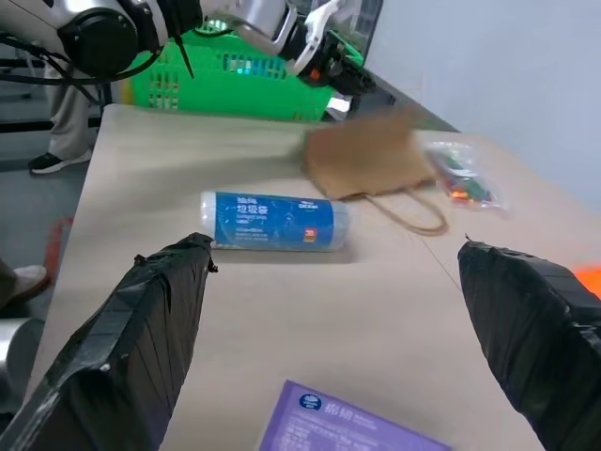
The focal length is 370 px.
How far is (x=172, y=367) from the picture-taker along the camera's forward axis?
0.221ft

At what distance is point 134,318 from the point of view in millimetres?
65

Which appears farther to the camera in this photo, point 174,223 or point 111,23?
point 174,223

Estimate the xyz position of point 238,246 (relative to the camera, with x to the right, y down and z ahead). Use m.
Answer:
(-0.054, 0.020, 0.346)

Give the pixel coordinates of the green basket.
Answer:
(226, 85)

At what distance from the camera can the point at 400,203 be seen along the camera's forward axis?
47.9cm

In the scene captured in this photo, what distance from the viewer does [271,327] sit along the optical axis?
29.4 centimetres

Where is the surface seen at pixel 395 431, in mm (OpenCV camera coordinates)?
(54, 112, 199)

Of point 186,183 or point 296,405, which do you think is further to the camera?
point 186,183

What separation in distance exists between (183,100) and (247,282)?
1.184ft

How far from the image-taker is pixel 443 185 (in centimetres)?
53.1

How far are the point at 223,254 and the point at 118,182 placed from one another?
16.2 cm

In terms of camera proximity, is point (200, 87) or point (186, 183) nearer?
point (186, 183)

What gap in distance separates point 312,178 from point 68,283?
29.8 cm

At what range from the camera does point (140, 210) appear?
38.0 cm

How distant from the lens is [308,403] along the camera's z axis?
0.206 metres

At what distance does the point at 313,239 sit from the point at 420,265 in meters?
0.121

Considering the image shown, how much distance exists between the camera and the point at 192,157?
0.480m
